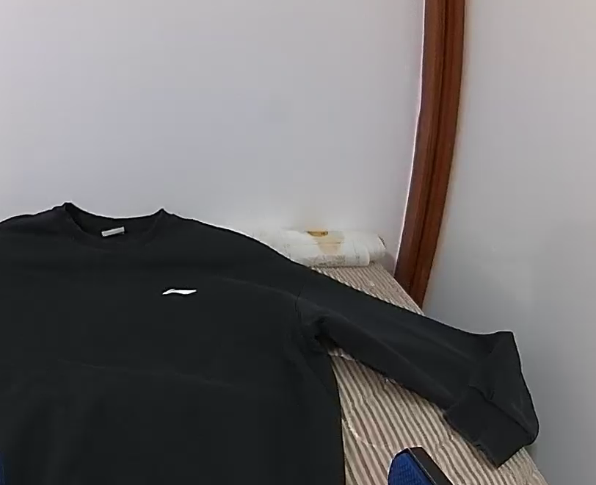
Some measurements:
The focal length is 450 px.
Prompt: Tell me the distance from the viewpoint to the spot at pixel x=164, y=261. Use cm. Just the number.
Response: 66.0

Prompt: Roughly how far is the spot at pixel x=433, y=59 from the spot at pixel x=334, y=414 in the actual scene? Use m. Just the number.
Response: 0.636

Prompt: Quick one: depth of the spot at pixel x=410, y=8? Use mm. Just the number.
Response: 733

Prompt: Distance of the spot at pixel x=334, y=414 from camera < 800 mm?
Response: Yep.

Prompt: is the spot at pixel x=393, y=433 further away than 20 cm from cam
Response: Yep.

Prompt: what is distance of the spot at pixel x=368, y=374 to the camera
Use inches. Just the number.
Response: 20.5

